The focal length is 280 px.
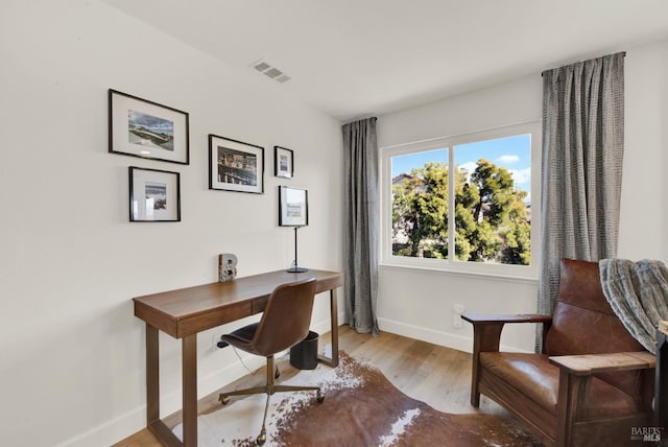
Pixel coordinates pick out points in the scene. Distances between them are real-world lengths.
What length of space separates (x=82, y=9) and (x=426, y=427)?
306 cm

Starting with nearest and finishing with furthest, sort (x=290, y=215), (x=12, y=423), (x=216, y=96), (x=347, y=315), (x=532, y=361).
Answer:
(x=12, y=423)
(x=532, y=361)
(x=216, y=96)
(x=290, y=215)
(x=347, y=315)

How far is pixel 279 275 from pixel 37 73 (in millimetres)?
1871

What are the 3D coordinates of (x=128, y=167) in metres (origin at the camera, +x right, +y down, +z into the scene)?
(-1.22, -0.33, 1.67)

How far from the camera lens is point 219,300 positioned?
1.68 m

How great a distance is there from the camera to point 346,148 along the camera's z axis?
11.2 feet

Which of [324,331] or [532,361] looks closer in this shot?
[532,361]

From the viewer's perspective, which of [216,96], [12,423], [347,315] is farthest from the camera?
[347,315]

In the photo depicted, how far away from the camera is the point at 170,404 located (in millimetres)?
1858

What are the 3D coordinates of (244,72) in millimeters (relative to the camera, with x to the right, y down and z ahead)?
(-733, -1239, 2314)

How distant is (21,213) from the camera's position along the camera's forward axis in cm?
134

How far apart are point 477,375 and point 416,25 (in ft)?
7.53

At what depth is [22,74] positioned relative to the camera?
134cm

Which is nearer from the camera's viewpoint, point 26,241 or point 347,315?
point 26,241

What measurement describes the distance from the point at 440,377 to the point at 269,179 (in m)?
2.21

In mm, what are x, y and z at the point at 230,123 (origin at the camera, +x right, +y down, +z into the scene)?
(-825, -792, 2238)

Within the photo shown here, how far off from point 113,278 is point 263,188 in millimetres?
1256

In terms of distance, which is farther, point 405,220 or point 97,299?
point 405,220

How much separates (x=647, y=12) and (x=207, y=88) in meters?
2.81

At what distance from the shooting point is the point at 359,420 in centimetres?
177

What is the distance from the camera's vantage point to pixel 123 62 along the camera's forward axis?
5.45 feet

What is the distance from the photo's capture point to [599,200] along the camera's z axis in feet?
6.72

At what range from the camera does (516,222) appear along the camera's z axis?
253cm
